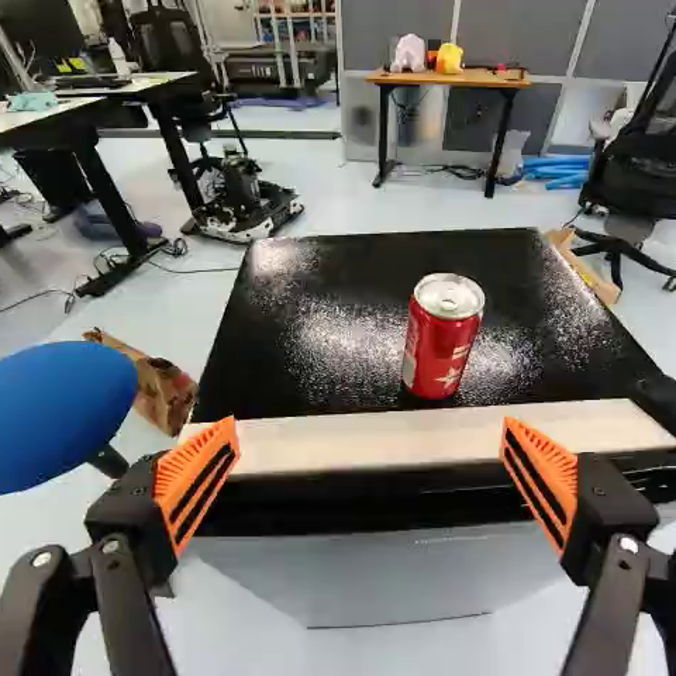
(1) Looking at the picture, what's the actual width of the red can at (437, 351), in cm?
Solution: about 5.3cm
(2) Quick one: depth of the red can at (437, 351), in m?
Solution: about 0.266m
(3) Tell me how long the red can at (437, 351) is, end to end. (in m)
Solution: about 0.112m
